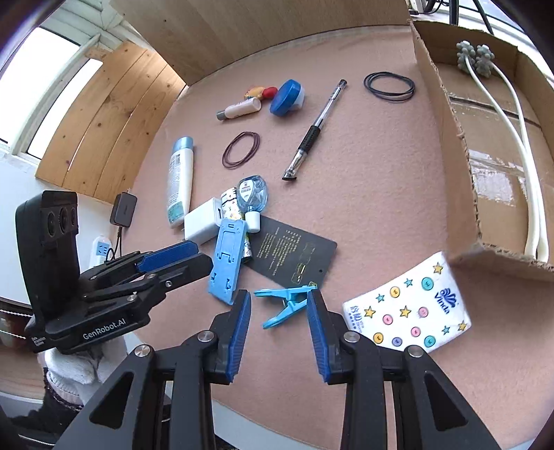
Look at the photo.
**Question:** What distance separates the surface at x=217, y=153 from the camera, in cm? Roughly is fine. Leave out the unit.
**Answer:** 28

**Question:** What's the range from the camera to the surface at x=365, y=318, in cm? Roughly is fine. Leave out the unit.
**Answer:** 13

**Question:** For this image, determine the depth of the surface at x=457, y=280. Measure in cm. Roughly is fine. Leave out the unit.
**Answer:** 10

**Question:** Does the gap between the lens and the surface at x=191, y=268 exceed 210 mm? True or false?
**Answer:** false

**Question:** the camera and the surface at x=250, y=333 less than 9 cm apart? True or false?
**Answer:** false

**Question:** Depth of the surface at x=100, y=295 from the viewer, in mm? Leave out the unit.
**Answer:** 110

